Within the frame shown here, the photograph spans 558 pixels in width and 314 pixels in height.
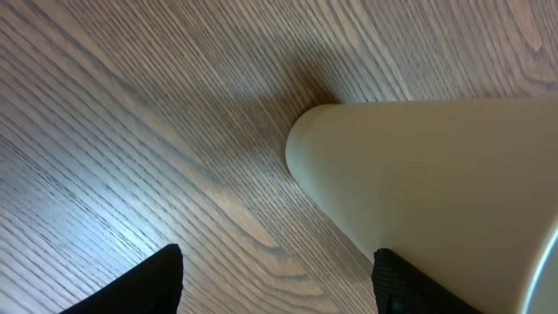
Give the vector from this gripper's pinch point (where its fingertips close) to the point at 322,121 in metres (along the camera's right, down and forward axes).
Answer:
(0.026, -0.056, 0.077)

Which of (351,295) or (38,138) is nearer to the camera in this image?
(38,138)

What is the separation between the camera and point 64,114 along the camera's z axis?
0.595 feet

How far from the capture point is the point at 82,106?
18.2cm

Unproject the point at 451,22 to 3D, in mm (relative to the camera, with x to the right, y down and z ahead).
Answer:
(135, -107, 221)

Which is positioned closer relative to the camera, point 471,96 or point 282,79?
point 282,79

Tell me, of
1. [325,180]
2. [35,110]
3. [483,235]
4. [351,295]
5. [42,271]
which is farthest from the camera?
[351,295]

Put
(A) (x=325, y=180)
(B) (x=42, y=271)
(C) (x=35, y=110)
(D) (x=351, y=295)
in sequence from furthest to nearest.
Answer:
(D) (x=351, y=295), (B) (x=42, y=271), (C) (x=35, y=110), (A) (x=325, y=180)

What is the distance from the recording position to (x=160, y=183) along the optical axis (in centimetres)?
20.5

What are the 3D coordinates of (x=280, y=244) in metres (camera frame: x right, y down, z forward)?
(0.000, 0.073, 0.238)

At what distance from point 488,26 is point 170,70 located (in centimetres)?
25.1

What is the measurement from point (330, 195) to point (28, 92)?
7.63 inches

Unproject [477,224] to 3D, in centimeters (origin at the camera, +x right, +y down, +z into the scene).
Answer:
(4.7, 1.6, 6.7)

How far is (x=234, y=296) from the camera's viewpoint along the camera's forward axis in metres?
0.242

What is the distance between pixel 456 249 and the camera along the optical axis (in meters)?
0.070

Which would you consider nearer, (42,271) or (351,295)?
(42,271)

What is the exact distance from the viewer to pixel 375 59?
21.5 cm

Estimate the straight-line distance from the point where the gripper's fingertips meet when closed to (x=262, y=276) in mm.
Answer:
163

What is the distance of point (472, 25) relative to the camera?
0.739 ft

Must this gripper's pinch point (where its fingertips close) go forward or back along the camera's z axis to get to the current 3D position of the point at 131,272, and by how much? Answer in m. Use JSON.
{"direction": "back", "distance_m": 0.024}

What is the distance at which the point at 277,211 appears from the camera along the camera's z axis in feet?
0.754

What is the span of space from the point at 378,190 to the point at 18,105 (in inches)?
8.53

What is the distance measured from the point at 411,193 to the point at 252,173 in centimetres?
14.5

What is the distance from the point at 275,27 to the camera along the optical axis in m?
0.195

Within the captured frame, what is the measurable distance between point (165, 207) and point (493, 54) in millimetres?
294

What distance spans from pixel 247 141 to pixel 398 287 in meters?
0.154

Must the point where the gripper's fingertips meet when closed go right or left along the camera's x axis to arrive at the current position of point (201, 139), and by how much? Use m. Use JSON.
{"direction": "left", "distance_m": 0.055}
